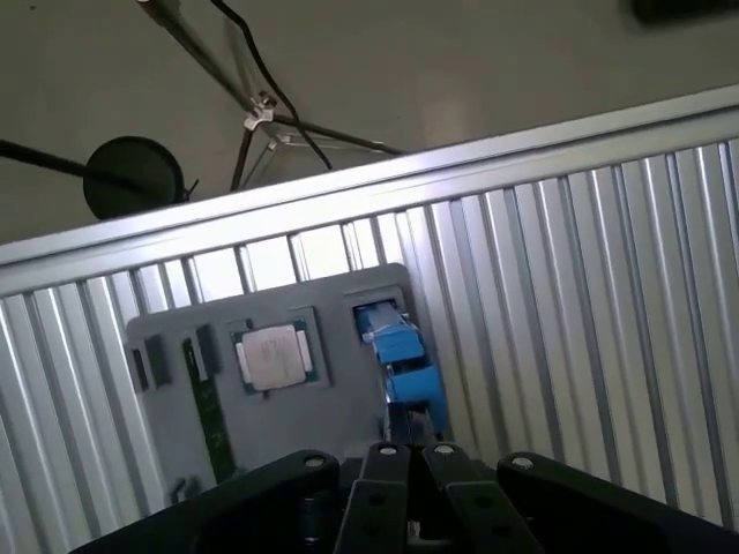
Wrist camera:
Checking: how far is the spot at <129, 459> from the spot at <50, 283>, in cm? Format: JSON

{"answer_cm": 14.3}

What is the Euclidean distance between the small square chip at <274, 357> and the spot at <469, 335>, in cm? Format: JSON

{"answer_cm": 14.2}

hey which is further back, the spot at <605, 34> or the spot at <28, 353>
Format: JSON

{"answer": "spot at <605, 34>"}

Where in the image do you see the disk, and how far from the camera (in cm)? Format: JSON

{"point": [395, 352], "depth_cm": 19.0}

Is a tripod in the frame? Format: JSON

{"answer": true}

